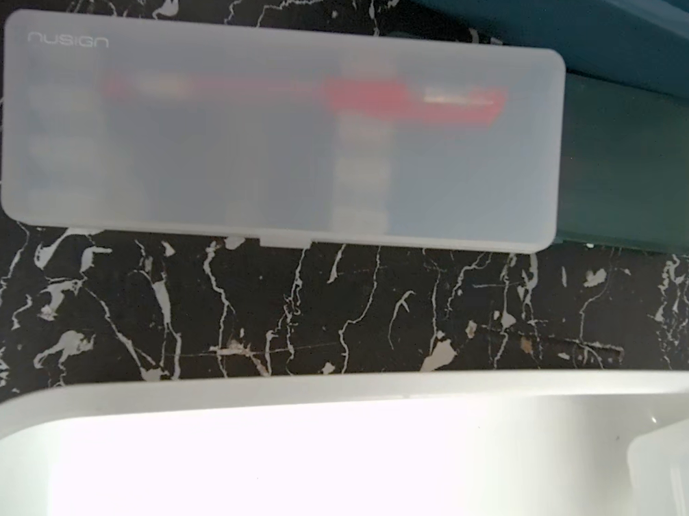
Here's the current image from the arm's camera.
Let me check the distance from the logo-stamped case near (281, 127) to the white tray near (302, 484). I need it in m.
0.139 m
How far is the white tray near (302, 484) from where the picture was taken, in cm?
20.2 cm
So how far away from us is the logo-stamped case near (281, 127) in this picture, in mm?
163 mm
